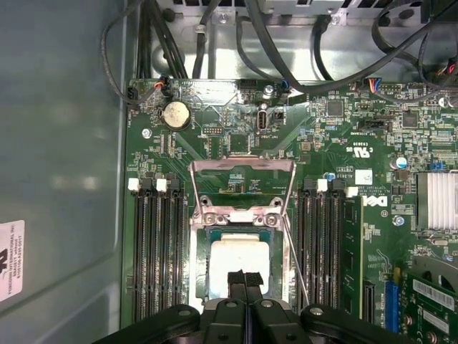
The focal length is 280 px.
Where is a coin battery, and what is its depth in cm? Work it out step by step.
Location: (177, 114)
Endpoints: (168, 104), (184, 126)
Span in pixels = √((184 - 168)² + (126 - 104)²) = 27 px
True span ≈ 2.2 cm
Distance = focal length × true span / span in pixels = 280 × 2.2 / 27 = 22.8 cm
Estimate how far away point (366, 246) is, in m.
0.217
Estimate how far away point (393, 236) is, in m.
0.216
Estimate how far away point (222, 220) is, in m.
0.215
